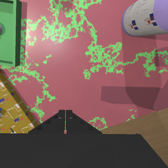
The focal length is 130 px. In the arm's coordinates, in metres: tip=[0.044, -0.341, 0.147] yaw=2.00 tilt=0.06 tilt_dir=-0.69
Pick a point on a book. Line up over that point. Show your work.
Book: at (1, 97)
Where the gripper would land: (69, 78)
Error right in the image ≈ -0.168 m
Error up in the image ≈ -0.051 m
Image right, in the arm's axes = (cos(yaw), sin(yaw)) = (cos(2.00), sin(2.00)) = (-0.416, 0.909)
Image up, in the arm's axes = (-sin(yaw), cos(yaw)) = (-0.909, -0.416)
Move = error right * image right + error up * image up = -0.168 * (-0.416, 0.909) + (-0.051) * (-0.909, -0.416) = (0.116, -0.131) m
Goal = tip + move = (0.044, -0.341) + (0.116, -0.131) = (0.160, -0.472) m
Length of the move = sqrt(0.116^2 + (-0.131)^2) = 0.175 m
Lined up before the move (within 0.02 m)? 0.175 >= 0.02, so no
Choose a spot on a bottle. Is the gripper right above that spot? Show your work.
Bottle: at (167, 16)
Where the gripper would land: (69, 78)
Error right in the image ≈ 0.114 m
Error up in the image ≈ 0.116 m
Image right, in the arm's axes = (cos(yaw), sin(yaw)) = (cos(2.00), sin(2.00)) = (-0.416, 0.909)
Image up, in the arm's axes = (-sin(yaw), cos(yaw)) = (-0.909, -0.416)
Move = error right * image right + error up * image up = 0.114 * (-0.416, 0.909) + 0.116 * (-0.909, -0.416) = (-0.153, 0.055) m
Goal = tip + move = (0.044, -0.341) + (-0.153, 0.055) = (-0.109, -0.286) m
Length of the move = sqrt((-0.153)^2 + 0.055^2) = 0.163 m
Lined up (within 0.02 m)? 0.163 >= 0.02, so no
